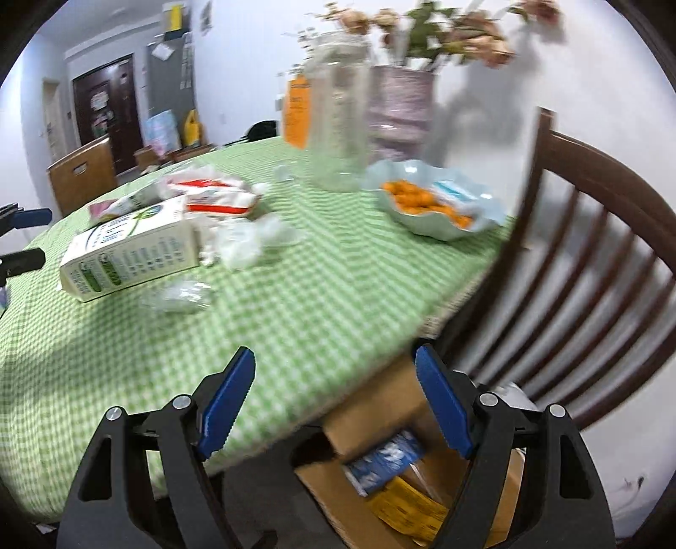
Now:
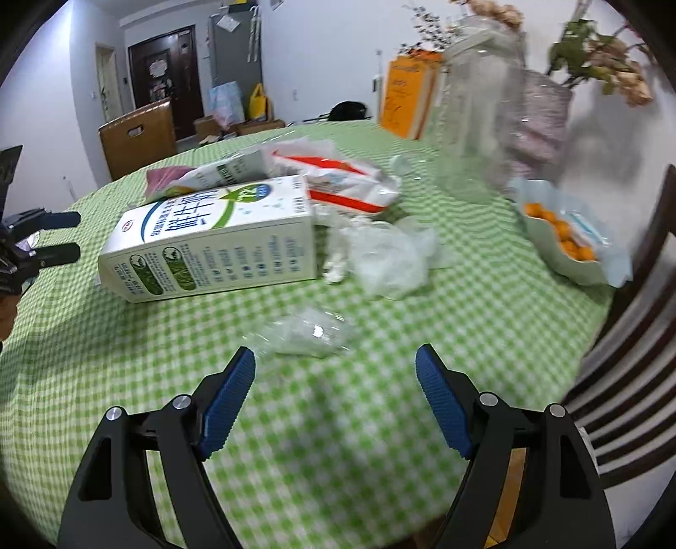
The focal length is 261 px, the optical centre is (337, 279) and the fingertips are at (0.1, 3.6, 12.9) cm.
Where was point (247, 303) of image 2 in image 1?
[153, 289]
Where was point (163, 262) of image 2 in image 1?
[100, 265]
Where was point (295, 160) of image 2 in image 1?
[183, 184]
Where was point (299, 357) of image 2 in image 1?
[179, 314]
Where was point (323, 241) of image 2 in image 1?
[198, 237]
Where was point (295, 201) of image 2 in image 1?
[173, 213]
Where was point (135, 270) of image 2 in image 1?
[83, 273]
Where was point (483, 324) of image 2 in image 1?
[320, 280]
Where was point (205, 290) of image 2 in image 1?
[128, 284]
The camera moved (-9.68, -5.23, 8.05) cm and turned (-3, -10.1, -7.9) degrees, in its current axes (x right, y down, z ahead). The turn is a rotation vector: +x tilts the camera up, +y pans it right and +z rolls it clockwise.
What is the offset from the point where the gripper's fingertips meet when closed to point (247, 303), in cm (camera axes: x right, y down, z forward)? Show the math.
Same point in image 1: (153, 289)
Lens distortion: too large to triangulate
Estimated depth: about 21.5 cm
Right of the camera: about -7.7 cm
Down from the camera: about 2.1 cm
From the fingertips = (right, down, depth) - fingertips = (-7.7, 2.1, 21.5) - (0.1, 3.6, 12.9) = (-7.8, -1.5, 8.6) cm
Between the fingers? no
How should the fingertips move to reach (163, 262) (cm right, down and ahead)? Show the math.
Same point in image 1: (100, 265)
Lens distortion: too large to triangulate
Estimated depth: about 18.3 cm
Right of the camera: about -14.5 cm
Down from the camera: about -1.4 cm
From the fingertips = (right, down, depth) - fingertips = (-14.5, -1.4, 18.3) - (0.1, 3.6, 12.9) = (-14.6, -5.0, 5.4) cm
Between the fingers? no
